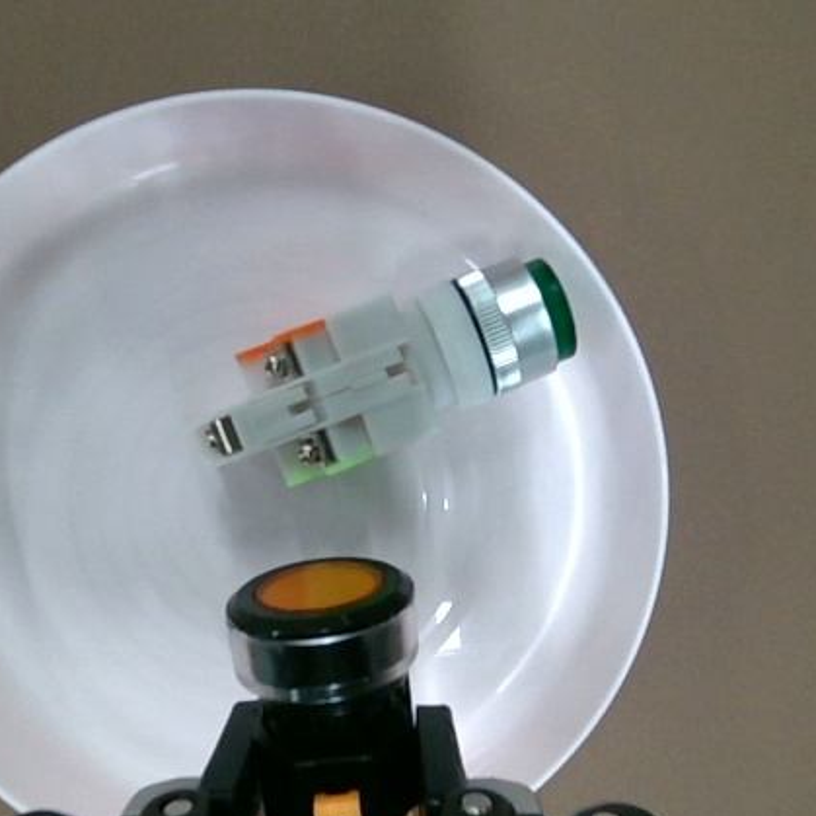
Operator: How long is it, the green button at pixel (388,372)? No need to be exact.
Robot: 8 cm
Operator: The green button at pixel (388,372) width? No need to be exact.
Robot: 3 cm
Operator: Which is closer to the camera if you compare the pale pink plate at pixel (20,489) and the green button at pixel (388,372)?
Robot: The green button
